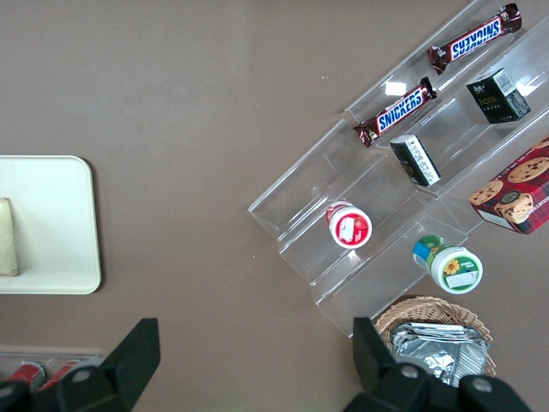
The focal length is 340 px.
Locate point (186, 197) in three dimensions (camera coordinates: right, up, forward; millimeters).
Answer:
(-169, 10, 617)

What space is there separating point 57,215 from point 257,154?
384 mm

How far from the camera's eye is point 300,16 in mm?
561

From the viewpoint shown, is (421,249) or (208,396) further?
(208,396)

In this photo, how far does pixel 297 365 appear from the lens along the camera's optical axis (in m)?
0.669

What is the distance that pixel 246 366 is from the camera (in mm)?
671

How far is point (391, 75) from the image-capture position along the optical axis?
0.571 m

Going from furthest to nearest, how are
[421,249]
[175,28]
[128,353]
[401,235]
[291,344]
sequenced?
[291,344]
[175,28]
[401,235]
[421,249]
[128,353]

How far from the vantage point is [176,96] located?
586 millimetres

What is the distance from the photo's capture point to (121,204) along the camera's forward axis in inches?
24.46

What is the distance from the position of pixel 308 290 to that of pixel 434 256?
0.978 ft

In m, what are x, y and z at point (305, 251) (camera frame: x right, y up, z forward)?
(0.045, -0.085, 0.595)

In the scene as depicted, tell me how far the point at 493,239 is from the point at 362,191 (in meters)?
0.257

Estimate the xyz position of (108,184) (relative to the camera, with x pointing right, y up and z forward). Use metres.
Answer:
(-0.308, 0.033, 0.615)

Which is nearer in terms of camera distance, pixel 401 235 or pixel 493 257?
pixel 401 235

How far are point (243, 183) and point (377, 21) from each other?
0.350 metres

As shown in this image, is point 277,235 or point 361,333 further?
point 277,235

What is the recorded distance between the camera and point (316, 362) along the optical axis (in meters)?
0.667

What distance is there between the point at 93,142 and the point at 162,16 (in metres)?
0.245

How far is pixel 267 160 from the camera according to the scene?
0.603 metres

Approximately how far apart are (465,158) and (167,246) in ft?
1.799

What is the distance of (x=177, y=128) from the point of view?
59.5 centimetres

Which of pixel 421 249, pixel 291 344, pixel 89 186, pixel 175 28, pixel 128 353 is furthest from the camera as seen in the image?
pixel 291 344
